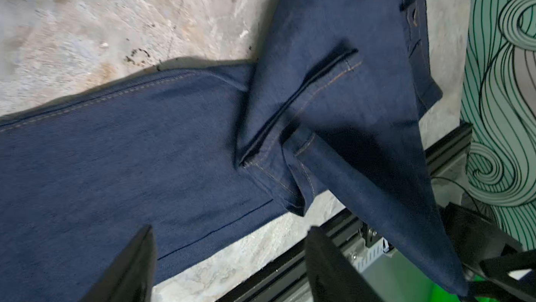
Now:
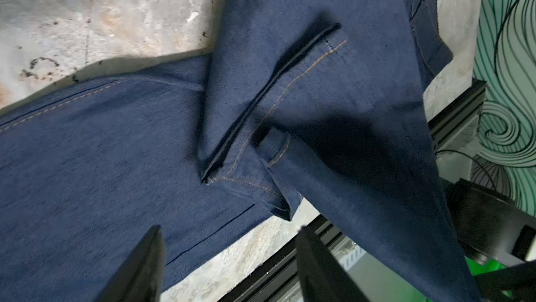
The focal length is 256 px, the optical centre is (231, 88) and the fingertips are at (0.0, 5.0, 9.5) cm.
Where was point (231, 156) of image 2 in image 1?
[265, 145]
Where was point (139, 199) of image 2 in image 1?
[187, 175]
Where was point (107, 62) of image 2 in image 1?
[181, 59]
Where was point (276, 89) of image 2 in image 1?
[304, 95]
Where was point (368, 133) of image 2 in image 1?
[374, 143]
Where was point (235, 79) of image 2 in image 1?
[274, 83]
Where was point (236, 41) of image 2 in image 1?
[279, 54]
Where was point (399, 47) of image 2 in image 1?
[401, 73]
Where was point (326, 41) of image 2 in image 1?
[346, 61]
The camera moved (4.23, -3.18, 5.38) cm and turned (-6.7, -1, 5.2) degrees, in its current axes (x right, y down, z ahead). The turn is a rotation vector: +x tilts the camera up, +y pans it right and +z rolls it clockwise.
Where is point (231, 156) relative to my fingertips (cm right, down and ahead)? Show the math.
Same point in image 1: (265, 145)
Lens distortion: small
Without the rotation = (265, 145) rotated by (6.7, 1, -5.2) degrees = (273, 111)
Disparity in y = 111 - 156 = -45 px
Pixels from centre = 111 - 88 = 23 px
Depth = (focal length · move down - pixels from centre · move ahead) / disparity = (256 · (-3.18) - 23 · 5.38) / (-45) = (-814.08 - 123.74) / (-45) = -937.82 / (-45) = 20.8 cm
Right of the camera ≈ 0.0 cm
Down from the camera ≈ 5.2 cm
From the fingertips = (right, down, depth) - fingertips = (0.0, 5.2, 20.8) - (0.0, 5.0, 9.5) = (0.0, 0.2, 11.3) cm
Would the fingertips close on that exact spot? no
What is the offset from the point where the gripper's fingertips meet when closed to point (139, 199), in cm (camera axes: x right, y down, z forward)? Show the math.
Same point in image 1: (187, 175)
Lens distortion: small
Without the rotation = (187, 175) rotated by (6.7, 1, -5.2) degrees = (199, 146)
Disparity in x = 199 - 139 = 60 px
Pixels from centre = 199 - 231 = -32 px
Depth = (focal length · move right - pixels from centre · move ahead) / disparity = (256 · 4.23 - (-32) · 5.38) / 60 = (1082.88 - (-172.16)) / 60 = 1255.04 / 60 = 20.9 cm
Right of the camera ≈ -7.4 cm
Down from the camera ≈ 8.5 cm
From the fingertips = (right, down, depth) - fingertips = (-7.4, 8.5, 20.9) - (0.0, 5.0, 9.5) = (-7.4, 3.5, 11.4) cm
Would the fingertips close on that exact spot? no
